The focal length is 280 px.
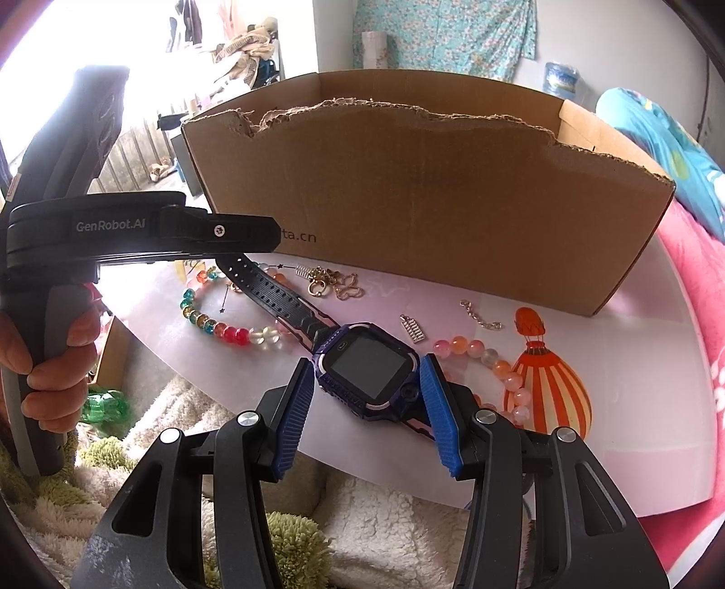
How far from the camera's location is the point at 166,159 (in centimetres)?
159.6

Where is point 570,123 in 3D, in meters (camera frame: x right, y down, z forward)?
(0.221, -0.192, 0.201)

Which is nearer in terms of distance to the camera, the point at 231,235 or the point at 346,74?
the point at 231,235

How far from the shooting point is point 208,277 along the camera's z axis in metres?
0.21

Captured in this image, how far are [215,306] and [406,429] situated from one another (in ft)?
0.54

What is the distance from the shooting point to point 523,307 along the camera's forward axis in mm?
179

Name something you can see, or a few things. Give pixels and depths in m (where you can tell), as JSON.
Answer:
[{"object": "orange bead bracelet", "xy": [476, 349]}, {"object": "small chain", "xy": [495, 326]}, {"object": "silver charm", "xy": [412, 329], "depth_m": 0.170}, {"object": "pink-white table", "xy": [634, 362]}, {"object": "fluffy blanket", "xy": [384, 520]}, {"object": "purple smartwatch", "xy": [368, 372], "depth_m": 0.139}]

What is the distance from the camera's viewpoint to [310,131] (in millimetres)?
123

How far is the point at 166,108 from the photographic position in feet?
4.76

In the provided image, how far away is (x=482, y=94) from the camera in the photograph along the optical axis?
240mm

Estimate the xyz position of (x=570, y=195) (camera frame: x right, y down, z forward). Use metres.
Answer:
(0.104, -0.053, 0.110)

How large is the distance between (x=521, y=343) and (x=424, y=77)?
0.972 ft

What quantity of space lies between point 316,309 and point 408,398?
83mm

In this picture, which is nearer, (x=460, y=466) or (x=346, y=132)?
(x=460, y=466)

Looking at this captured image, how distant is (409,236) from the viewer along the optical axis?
0.17 meters

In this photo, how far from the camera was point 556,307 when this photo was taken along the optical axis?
175 mm

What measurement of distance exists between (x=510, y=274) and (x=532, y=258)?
0.02 meters

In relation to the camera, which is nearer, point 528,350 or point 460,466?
point 460,466
